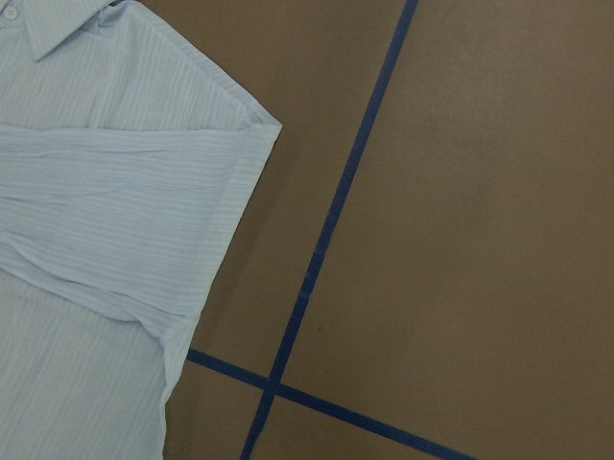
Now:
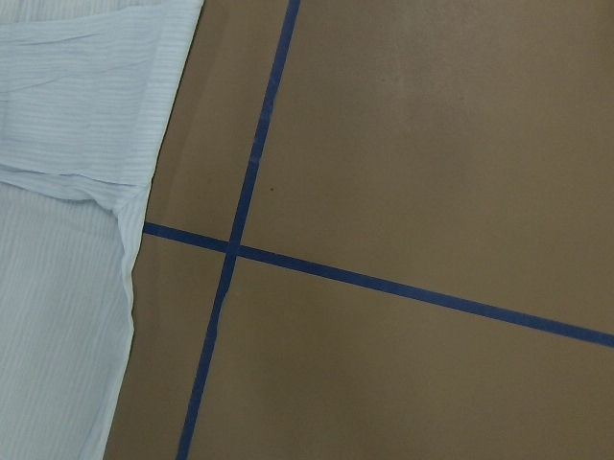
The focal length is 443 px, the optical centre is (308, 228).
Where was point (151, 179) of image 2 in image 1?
[202, 308]
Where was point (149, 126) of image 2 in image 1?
[208, 257]
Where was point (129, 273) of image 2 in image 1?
[165, 404]
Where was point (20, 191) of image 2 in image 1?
[64, 300]
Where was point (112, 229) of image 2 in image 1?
[154, 353]
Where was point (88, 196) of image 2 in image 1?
[135, 319]
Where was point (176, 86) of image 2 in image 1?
[239, 216]
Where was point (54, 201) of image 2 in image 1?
[97, 316]
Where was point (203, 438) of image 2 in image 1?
out of view
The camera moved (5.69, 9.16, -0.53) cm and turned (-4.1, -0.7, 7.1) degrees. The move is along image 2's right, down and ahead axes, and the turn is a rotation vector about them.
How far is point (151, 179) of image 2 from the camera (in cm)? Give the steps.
Same point in image 1: (202, 308)
Lens distortion: small
With the camera's turn undone = (202, 308) rotated by (4.1, 0.7, -7.1) degrees = (217, 287)
Shift in y = 287 − 179 = 108 px
Pixels from centre = 287 − 228 = 59 px
Depth = (focal length × move down − pixels from centre × move ahead) ÷ shift = (443 × 9.16 − 59 × (-0.53)) ÷ 108 = (4057.88 − (-31.27)) ÷ 108 = 4089.15 ÷ 108 = 37.9 cm
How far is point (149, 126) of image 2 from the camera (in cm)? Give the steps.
Same point in image 1: (208, 257)
Lens distortion: small
With the camera's turn undone = (208, 257) rotated by (4.1, 0.7, -7.1) degrees = (216, 237)
Shift in y = 237 − 126 = 111 px
Pixels from centre = 237 − 228 = 9 px
Depth = (focal length × move down − pixels from centre × move ahead) ÷ shift = (443 × 9.16 − 9 × (-0.53)) ÷ 111 = (4057.88 − (-4.77)) ÷ 111 = 4062.65 ÷ 111 = 36.6 cm
